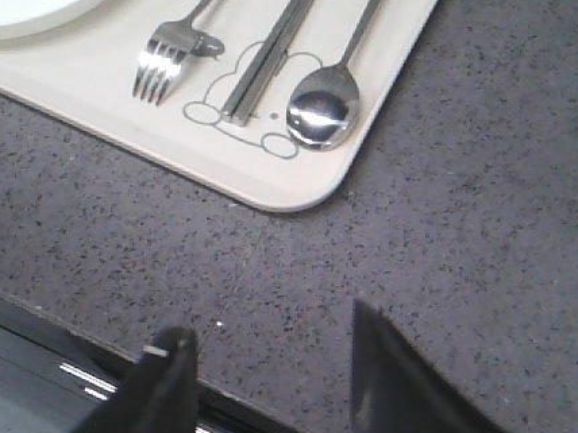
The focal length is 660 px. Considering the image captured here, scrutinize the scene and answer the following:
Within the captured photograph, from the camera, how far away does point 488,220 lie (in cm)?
33.1

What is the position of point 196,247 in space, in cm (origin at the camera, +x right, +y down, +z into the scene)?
(-4.5, 1.5, 32.0)

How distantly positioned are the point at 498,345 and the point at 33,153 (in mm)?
246

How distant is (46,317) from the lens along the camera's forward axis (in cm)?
30.2

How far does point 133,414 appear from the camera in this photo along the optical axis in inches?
3.30

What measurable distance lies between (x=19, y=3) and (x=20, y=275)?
0.173m

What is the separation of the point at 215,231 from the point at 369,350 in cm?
22.8

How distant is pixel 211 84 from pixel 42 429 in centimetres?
95.1

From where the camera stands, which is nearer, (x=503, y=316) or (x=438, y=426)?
(x=438, y=426)

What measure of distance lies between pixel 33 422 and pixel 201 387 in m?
0.967

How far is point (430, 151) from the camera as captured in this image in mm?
349

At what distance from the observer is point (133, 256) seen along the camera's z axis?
31.7cm

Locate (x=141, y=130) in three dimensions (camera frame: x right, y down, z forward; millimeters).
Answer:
(-79, -46, 350)

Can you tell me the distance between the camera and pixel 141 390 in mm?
89

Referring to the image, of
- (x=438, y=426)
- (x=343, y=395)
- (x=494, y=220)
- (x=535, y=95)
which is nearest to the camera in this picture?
(x=438, y=426)

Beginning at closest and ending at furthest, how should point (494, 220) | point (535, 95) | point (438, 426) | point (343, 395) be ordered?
point (438, 426) → point (343, 395) → point (494, 220) → point (535, 95)

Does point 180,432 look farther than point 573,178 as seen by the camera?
No

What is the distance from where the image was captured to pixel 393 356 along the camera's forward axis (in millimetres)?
98

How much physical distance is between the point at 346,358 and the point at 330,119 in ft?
0.407

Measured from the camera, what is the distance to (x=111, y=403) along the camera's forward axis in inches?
3.42

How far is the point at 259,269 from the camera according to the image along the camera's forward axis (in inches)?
12.43

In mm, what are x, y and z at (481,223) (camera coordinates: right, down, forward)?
(94, 3, 330)

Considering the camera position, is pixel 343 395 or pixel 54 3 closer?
pixel 343 395
